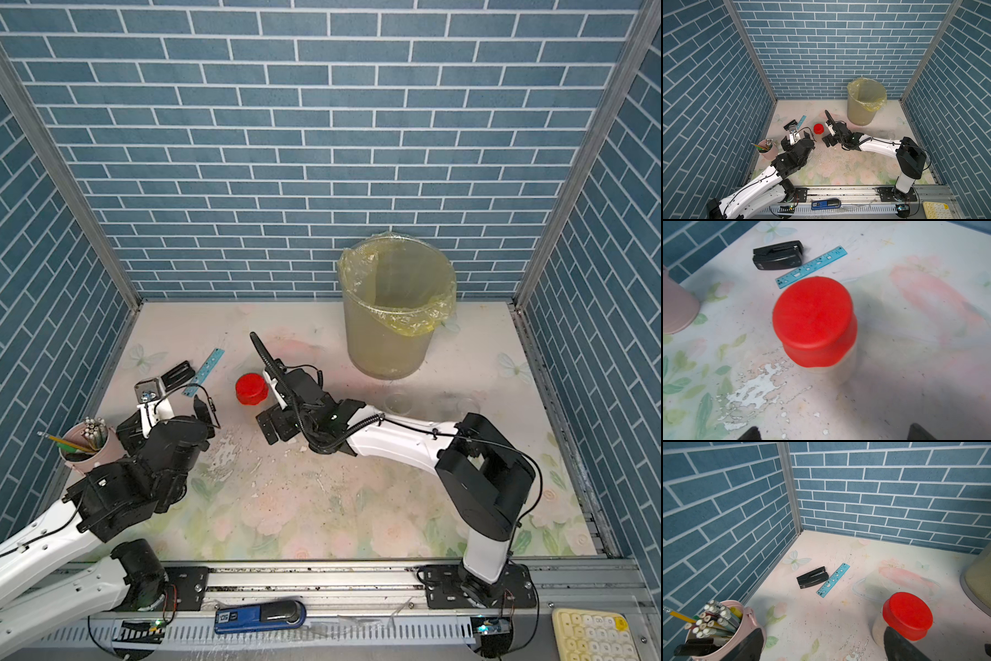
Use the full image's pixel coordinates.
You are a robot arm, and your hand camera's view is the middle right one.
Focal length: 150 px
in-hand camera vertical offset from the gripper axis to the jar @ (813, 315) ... Up by 2.2 inches
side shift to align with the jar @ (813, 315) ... Left by 0.5 inches
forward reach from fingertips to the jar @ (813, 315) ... 1.8 inches
